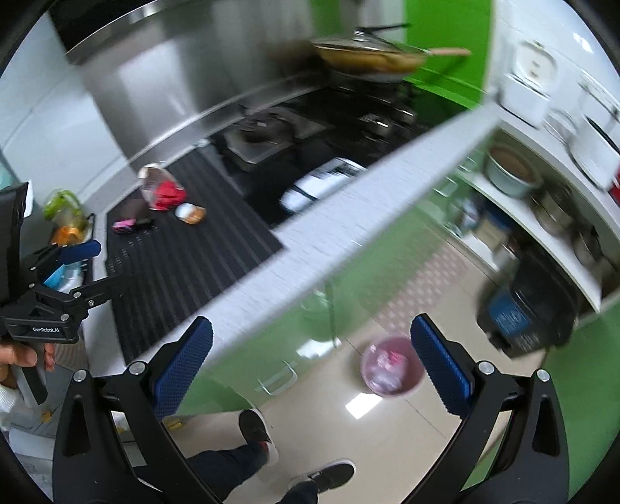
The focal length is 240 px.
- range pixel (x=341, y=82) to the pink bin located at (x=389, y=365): 1025 mm
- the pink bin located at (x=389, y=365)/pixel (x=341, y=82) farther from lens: The pink bin located at (x=389, y=365)
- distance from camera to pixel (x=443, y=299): 1008 mm
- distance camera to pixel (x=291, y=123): 401 mm
